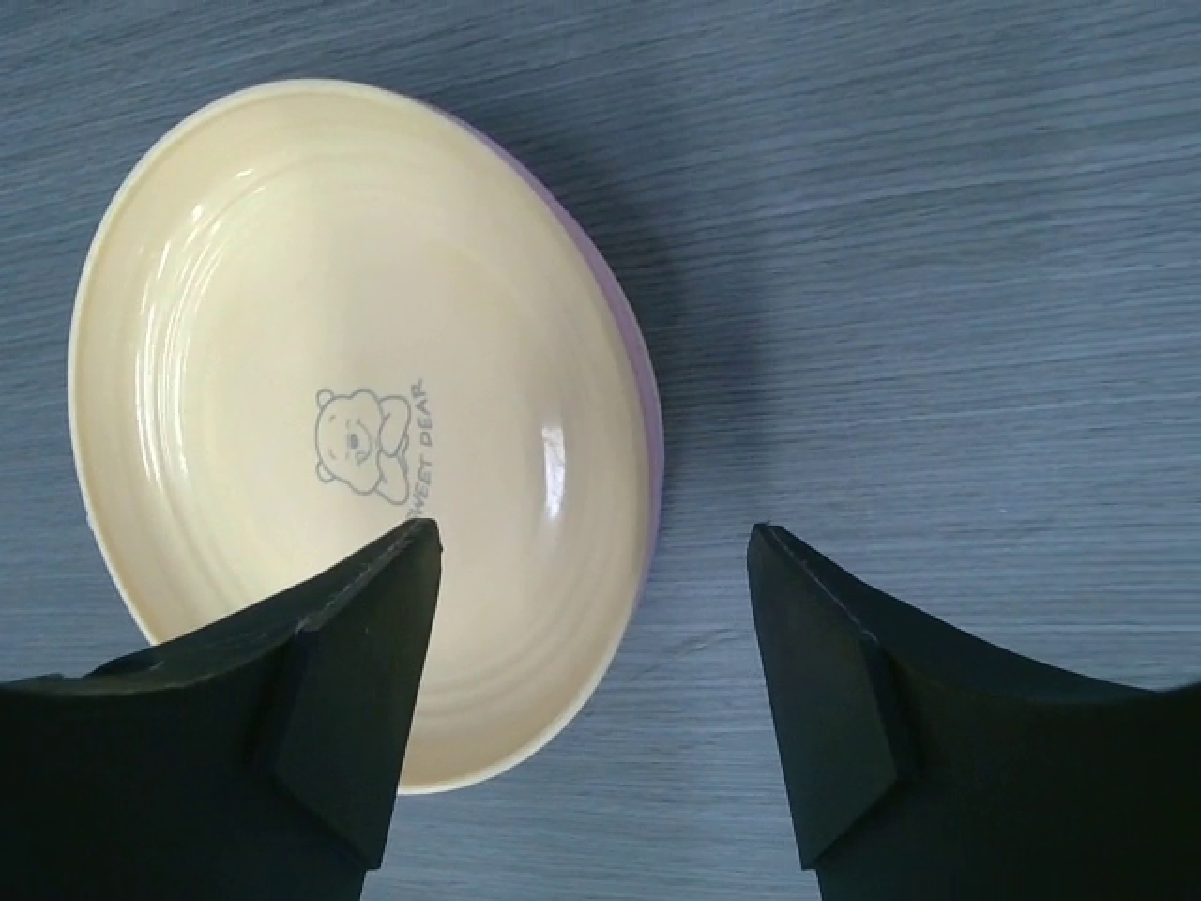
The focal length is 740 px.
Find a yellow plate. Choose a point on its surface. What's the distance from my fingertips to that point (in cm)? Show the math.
Where the fingertips would meet: pixel (589, 538), depth: about 14.9 cm
Yellow plate: pixel (359, 413), depth: about 23.1 cm
Ahead = object depth - fingertip depth = 23.1 - 14.9 = 8.2 cm
Right of the fingertips: about -7.4 cm
Down from the fingertips: about -2.9 cm
Distance = sqrt(ahead^2 + right^2 + down^2) = sqrt(8.2^2 + (-7.4)^2 + (-2.9)^2) = 11.4 cm
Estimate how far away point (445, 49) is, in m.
0.23
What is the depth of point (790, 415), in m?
0.22
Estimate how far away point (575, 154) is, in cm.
22.3
